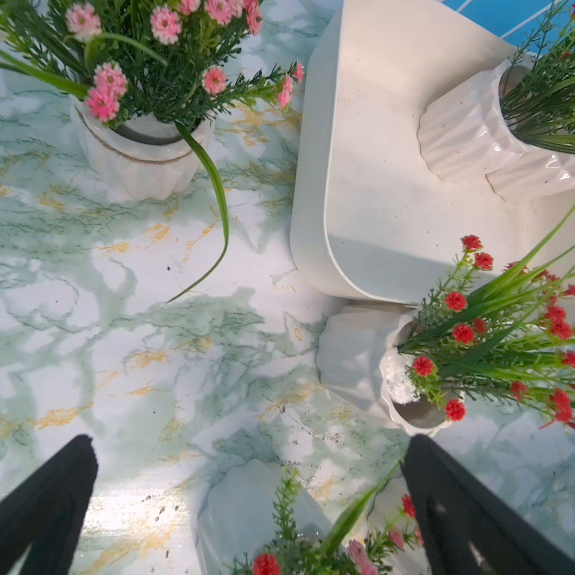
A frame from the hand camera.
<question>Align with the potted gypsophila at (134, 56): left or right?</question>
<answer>left</answer>
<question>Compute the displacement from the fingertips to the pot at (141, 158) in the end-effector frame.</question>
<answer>left by 60 mm, up by 58 mm and forward by 133 mm</answer>
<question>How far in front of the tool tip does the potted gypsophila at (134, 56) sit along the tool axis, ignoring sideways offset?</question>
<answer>94 mm</answer>
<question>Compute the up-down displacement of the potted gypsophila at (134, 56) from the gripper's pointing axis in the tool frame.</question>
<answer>up by 102 mm</answer>
